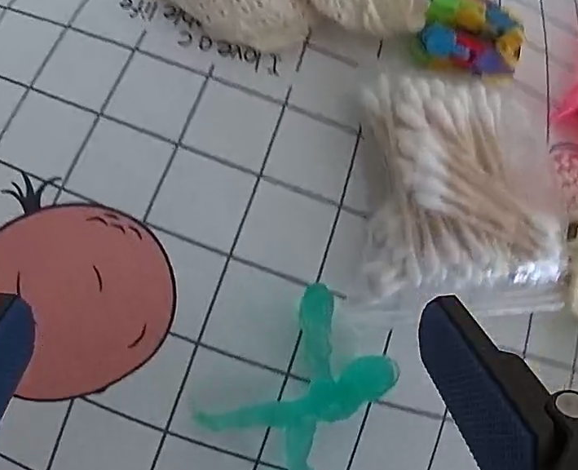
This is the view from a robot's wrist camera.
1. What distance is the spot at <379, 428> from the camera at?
15.5 centimeters
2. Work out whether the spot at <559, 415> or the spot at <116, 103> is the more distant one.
The spot at <116, 103>
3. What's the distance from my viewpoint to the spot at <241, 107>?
17.2 centimeters
